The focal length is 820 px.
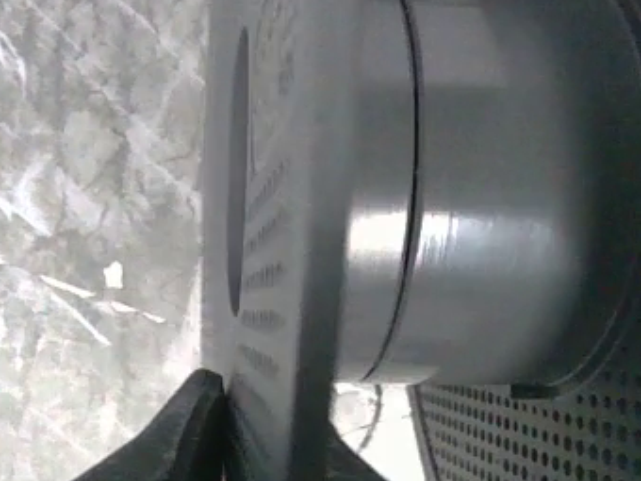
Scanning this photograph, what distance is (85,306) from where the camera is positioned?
10.35 inches

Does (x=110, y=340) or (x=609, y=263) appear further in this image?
(x=110, y=340)

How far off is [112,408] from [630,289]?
188mm

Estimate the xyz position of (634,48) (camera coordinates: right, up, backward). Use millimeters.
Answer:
(49, 30, -132)

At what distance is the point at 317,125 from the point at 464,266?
7.0cm

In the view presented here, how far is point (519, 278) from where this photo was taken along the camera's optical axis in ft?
0.428

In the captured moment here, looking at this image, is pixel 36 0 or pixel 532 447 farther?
pixel 36 0

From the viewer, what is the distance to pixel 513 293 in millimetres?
132

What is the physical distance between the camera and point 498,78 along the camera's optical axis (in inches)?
5.02

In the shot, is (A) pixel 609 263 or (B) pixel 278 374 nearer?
(B) pixel 278 374

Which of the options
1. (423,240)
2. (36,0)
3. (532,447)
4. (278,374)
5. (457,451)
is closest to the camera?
(278,374)

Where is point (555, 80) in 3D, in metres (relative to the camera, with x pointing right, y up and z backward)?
(0.036, 0.025, -0.129)

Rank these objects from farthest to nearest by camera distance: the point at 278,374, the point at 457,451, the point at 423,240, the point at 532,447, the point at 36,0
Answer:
1. the point at 36,0
2. the point at 457,451
3. the point at 532,447
4. the point at 423,240
5. the point at 278,374

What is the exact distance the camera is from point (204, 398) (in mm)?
125

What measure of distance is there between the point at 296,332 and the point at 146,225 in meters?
0.202

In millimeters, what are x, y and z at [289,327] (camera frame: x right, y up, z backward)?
(-3, -8, -70)

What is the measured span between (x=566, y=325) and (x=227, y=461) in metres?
0.060

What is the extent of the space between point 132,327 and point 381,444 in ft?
0.313

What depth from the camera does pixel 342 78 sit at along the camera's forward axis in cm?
6.3

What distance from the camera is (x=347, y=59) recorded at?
0.209 feet

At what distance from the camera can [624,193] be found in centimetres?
12.9

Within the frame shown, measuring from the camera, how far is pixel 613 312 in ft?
0.443
